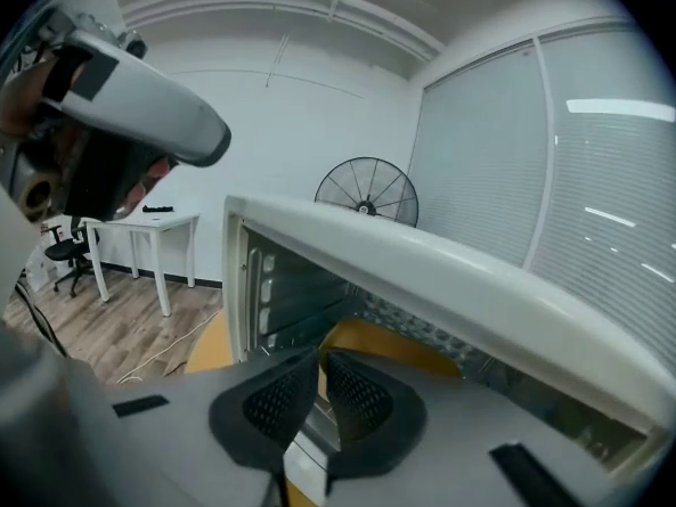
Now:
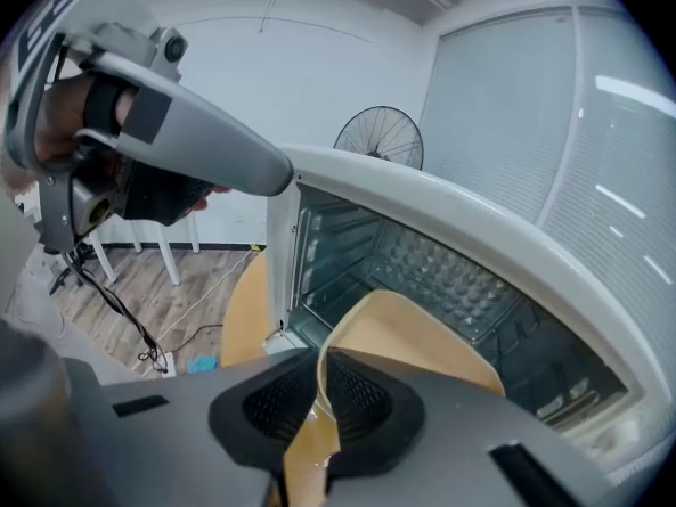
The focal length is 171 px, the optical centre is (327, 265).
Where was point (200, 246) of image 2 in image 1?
[195, 281]
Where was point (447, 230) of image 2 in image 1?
[339, 263]
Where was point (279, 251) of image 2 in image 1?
[232, 287]
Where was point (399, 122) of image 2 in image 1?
[387, 173]
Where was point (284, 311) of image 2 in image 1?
[241, 351]
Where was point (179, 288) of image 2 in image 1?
[168, 320]
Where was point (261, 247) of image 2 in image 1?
hidden
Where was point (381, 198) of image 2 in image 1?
[287, 236]
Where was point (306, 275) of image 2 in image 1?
[262, 314]
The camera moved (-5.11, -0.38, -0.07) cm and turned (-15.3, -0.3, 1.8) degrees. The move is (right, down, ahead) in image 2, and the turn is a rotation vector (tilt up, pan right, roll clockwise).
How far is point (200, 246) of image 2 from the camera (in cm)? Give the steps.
Match in image 1: (195, 281)
Lens distortion: too large to triangulate
Depth ≈ 149.9 cm
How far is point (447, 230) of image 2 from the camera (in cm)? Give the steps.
Match in image 1: (339, 263)
Lens distortion: too large to triangulate
Depth ≈ 7.0 cm
